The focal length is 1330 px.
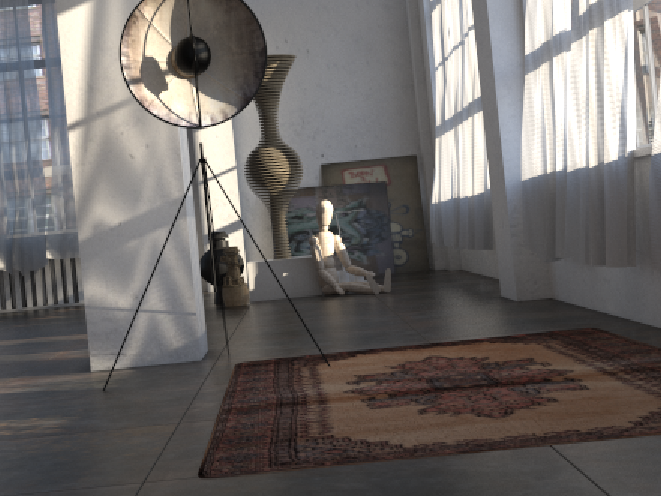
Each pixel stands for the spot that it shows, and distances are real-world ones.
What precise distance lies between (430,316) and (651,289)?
86.7 inches

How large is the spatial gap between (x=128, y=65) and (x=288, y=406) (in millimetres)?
2339

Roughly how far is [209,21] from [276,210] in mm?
6197

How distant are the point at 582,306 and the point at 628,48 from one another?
2184mm

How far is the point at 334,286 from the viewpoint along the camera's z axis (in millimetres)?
12112

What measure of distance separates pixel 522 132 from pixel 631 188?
2.20 metres

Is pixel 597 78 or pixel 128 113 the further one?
pixel 128 113

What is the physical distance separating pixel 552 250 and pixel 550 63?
1.12 m

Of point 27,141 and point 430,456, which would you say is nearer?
point 430,456

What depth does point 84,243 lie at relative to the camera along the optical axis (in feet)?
23.0

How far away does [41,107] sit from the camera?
15813 mm

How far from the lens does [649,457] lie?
10.9 feet

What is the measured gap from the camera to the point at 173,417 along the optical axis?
488 cm

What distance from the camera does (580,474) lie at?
3.19m

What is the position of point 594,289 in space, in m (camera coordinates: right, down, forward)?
(1.53, 0.24, 7.79)

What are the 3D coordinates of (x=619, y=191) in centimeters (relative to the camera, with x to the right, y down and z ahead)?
(132, -26, 613)

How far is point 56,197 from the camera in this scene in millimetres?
15277

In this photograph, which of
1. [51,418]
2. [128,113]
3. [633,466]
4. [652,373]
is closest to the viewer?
[633,466]

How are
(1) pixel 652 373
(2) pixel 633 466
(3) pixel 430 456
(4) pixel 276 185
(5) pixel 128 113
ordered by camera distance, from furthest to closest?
(4) pixel 276 185 > (5) pixel 128 113 > (1) pixel 652 373 > (3) pixel 430 456 > (2) pixel 633 466

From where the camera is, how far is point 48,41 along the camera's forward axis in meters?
15.5

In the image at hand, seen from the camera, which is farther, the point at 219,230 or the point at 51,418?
the point at 219,230

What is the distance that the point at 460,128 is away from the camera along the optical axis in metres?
12.3

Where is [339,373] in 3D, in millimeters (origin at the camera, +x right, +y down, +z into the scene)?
(37, 539, 5721)
